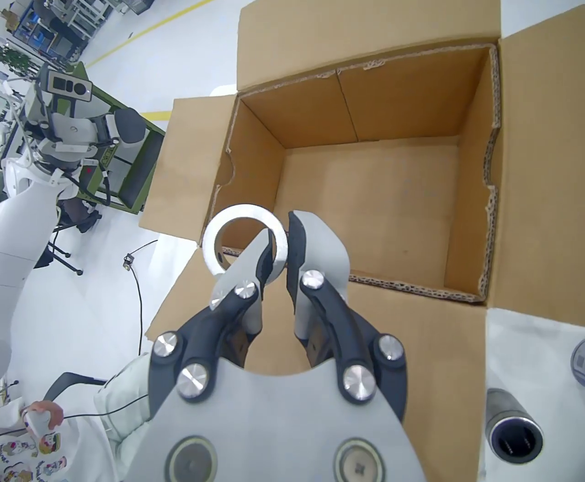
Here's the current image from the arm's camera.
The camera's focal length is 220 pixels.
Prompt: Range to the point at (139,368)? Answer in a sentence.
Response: The point at (139,368) appears at a camera distance of 656 mm.

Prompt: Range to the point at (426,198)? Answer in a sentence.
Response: The point at (426,198) appears at a camera distance of 307 mm.

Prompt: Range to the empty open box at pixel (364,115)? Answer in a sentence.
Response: The empty open box at pixel (364,115) appears at a camera distance of 303 mm.

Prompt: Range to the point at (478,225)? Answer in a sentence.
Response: The point at (478,225) appears at a camera distance of 177 mm.

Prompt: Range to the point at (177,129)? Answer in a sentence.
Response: The point at (177,129) appears at a camera distance of 340 mm.

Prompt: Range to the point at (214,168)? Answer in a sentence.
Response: The point at (214,168) appears at a camera distance of 307 mm.

